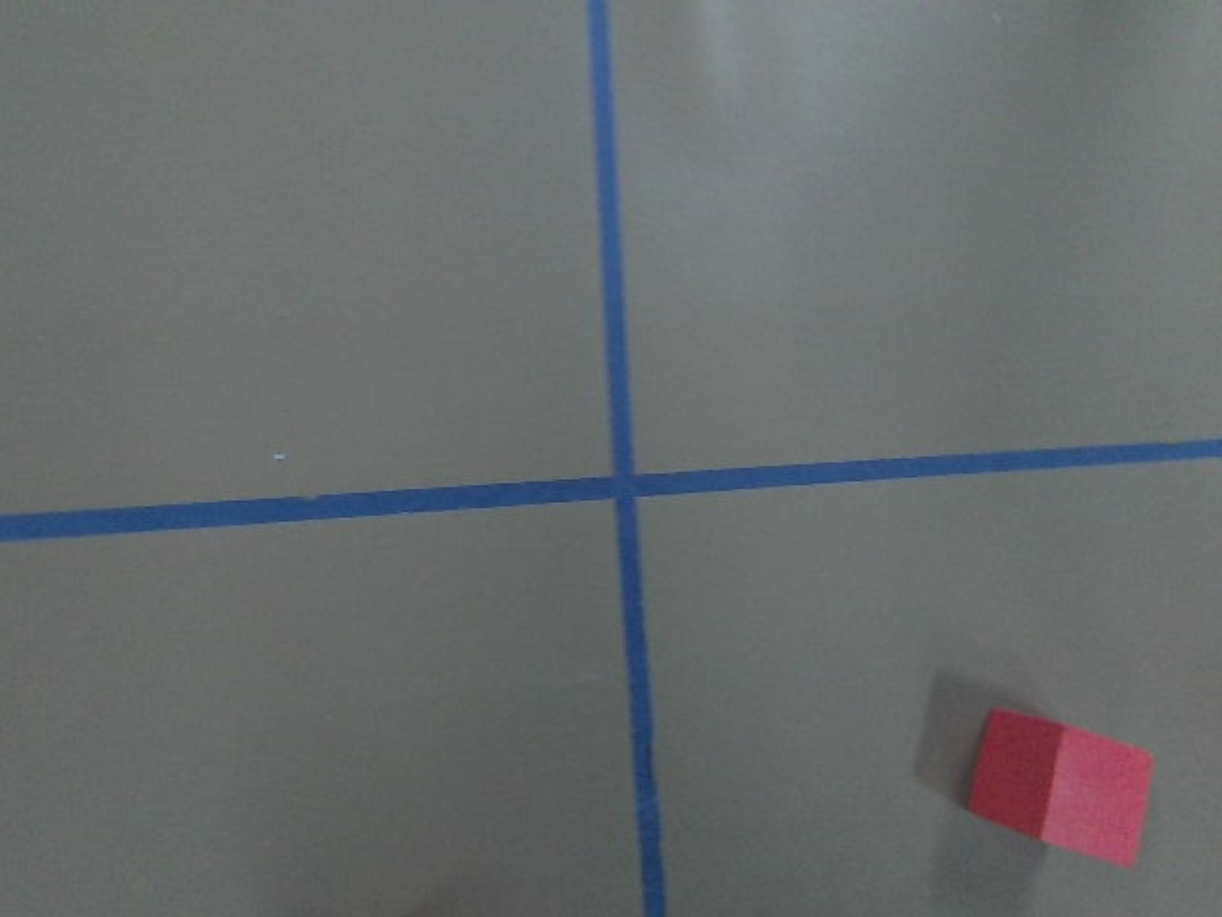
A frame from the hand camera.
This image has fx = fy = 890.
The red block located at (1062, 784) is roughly forty-three millimetres across.
